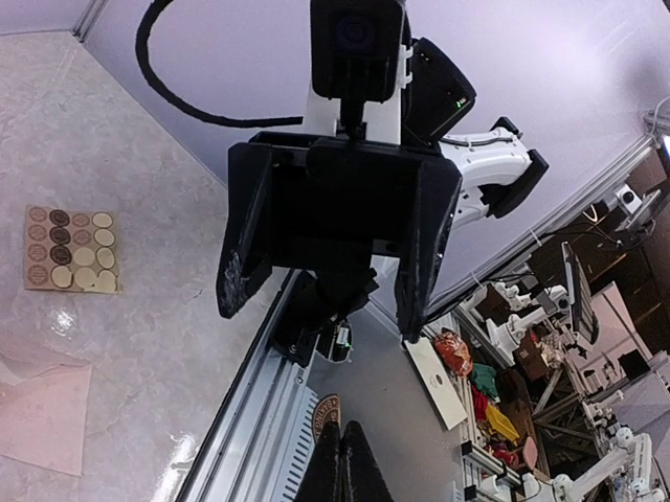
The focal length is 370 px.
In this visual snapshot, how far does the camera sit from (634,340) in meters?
3.095

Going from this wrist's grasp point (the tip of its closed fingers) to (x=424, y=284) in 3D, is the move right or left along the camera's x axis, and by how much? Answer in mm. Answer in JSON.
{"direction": "right", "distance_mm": 31}

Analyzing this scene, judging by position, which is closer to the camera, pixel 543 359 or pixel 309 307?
pixel 309 307

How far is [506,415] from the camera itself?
2.800m

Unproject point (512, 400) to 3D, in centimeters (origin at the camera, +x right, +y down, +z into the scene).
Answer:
(163.7, 137.9, 298.6)

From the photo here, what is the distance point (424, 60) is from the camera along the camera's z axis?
0.701 ft

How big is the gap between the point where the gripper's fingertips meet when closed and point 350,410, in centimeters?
47.4

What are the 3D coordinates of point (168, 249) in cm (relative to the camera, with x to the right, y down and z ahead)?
(-22.6, -0.3, 46.4)

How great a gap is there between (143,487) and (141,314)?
19.2 cm

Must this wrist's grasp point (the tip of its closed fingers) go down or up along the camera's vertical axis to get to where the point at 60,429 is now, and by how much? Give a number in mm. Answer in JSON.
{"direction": "down", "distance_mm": 102}

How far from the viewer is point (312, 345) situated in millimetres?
552

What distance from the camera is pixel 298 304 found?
56.2 cm

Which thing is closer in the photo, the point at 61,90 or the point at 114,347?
the point at 114,347

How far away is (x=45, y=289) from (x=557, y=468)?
12.999 feet

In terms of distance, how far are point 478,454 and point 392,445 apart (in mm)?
277

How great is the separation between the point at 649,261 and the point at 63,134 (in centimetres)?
564.2

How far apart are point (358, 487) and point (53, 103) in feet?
2.088

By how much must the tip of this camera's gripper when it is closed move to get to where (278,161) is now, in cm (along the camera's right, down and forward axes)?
(-2.7, -9.1, 6.6)

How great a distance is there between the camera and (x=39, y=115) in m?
0.392

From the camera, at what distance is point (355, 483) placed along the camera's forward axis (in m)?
0.064

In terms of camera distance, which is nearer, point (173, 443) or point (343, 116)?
point (343, 116)

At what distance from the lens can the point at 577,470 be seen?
99.97 inches

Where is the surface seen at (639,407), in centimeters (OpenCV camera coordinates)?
(273.8, 140.8, 234.0)

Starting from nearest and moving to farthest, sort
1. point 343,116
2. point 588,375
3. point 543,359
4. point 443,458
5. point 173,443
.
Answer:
point 343,116 < point 173,443 < point 443,458 < point 543,359 < point 588,375

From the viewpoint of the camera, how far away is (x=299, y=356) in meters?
0.515

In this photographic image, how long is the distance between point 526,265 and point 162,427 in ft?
2.296

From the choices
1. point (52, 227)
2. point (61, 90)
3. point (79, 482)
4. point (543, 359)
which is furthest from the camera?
point (543, 359)
